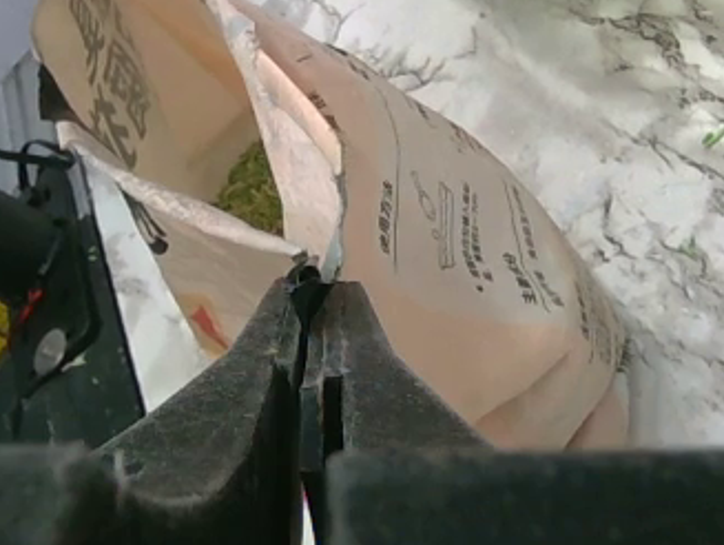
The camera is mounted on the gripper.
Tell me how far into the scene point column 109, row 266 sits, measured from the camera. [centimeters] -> 54.4 cm
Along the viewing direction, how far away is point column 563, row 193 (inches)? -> 13.8 in
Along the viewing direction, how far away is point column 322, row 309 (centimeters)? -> 12.8 cm
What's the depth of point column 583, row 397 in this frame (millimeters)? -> 244 mm
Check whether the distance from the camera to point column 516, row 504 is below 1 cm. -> no
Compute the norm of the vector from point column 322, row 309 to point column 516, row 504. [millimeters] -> 94 mm
